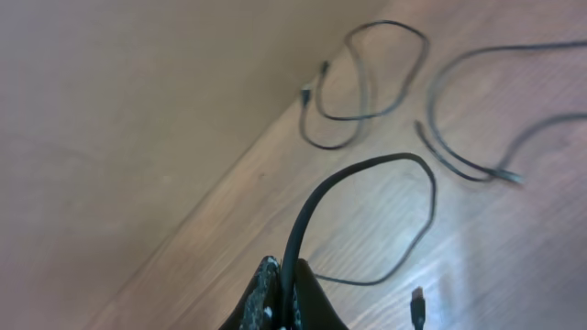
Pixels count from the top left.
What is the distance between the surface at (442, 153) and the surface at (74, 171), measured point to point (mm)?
Roughly 560 mm in a straight line.

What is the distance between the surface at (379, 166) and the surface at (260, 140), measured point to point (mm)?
Roughly 259 mm in a straight line.

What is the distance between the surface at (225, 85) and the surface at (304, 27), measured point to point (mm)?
Roughly 172 mm in a straight line.

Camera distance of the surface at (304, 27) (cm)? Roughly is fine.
51 cm or so.

